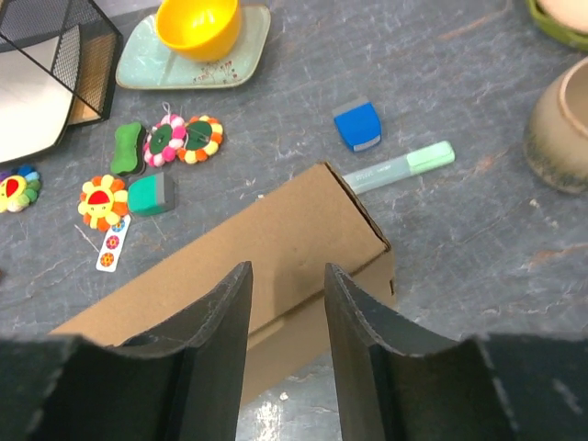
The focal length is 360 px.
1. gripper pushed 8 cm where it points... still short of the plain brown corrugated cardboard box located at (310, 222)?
No
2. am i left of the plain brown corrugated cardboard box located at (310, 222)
Yes
